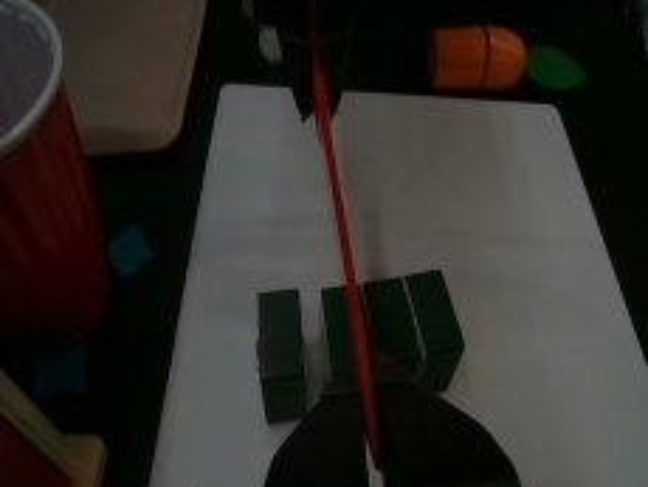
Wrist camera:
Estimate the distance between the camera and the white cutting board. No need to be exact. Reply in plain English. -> It's about 12 in away.
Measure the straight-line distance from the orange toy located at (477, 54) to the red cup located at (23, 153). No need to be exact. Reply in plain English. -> Around 12 in, point to point.
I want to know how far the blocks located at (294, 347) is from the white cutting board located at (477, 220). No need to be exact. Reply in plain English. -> Around 6 in.
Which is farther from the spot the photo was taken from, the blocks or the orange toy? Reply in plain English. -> That's the orange toy.
